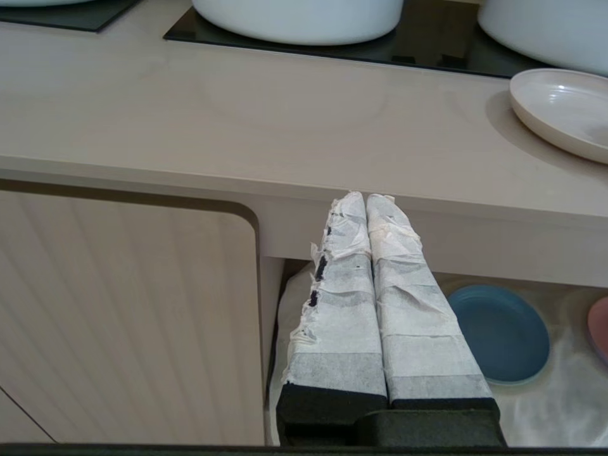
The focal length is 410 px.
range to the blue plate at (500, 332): 75 cm
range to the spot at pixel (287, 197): 36 cm
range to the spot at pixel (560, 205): 35 cm
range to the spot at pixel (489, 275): 42 cm
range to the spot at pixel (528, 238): 37 cm
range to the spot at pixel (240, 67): 50 cm
